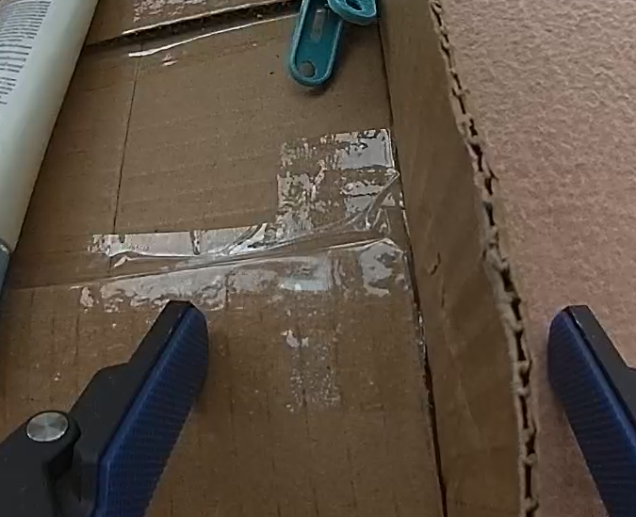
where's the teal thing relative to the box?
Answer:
The teal thing is lying inside the box, next to its right wall.
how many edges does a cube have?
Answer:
12 edges
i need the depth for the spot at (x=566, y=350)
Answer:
10.6 centimetres
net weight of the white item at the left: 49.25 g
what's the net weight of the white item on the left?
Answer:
Its net weight is 49.25 g.
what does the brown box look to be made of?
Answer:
corrugated cardboard
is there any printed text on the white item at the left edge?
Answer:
yes, small print
